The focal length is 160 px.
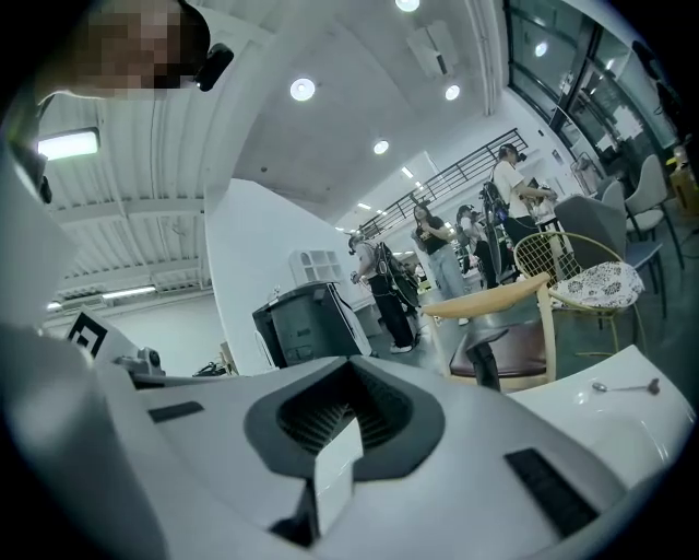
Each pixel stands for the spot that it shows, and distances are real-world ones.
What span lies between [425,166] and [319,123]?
14.281ft

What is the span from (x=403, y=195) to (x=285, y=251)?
5988mm

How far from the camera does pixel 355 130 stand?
4341 millimetres

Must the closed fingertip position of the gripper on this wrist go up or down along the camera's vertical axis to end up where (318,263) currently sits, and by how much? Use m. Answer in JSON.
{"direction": "up", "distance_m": 0.268}

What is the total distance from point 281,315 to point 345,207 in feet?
24.188

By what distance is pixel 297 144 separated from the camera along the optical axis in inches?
168.52

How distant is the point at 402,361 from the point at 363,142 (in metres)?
6.405

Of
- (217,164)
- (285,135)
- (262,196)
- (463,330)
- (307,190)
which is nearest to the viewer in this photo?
(217,164)

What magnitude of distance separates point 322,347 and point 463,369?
92.7 centimetres

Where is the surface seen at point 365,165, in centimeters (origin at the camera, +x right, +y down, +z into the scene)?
(62.3, -432.3, 582.6)

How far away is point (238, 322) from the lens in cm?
116.0

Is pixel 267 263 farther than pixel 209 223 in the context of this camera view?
Yes

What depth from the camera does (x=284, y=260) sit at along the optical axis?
2740 millimetres

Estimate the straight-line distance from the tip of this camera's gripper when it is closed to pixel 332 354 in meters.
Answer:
1.183

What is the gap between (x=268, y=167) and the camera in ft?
15.250

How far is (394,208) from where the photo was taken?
253.79 inches

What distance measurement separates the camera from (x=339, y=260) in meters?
3.622

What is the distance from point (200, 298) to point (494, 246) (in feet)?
18.129

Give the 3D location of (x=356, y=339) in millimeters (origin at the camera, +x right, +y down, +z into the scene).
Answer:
(62, 571, 1397)

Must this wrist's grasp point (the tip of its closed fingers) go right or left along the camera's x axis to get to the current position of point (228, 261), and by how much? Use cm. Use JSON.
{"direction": "left", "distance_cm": 105.7}

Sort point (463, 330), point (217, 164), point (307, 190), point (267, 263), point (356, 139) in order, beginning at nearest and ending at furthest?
point (217, 164) < point (463, 330) < point (267, 263) < point (356, 139) < point (307, 190)

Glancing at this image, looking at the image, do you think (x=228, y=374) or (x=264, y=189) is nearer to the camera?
(x=228, y=374)

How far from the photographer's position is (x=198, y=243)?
2155mm

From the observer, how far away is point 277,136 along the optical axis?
3.765m

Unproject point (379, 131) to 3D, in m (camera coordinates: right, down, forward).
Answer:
(1.013, -4.845, 4.510)

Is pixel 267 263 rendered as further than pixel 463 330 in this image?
Yes

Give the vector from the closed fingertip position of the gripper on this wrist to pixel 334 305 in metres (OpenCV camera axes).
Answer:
(-0.117, 0.203, 1.246)
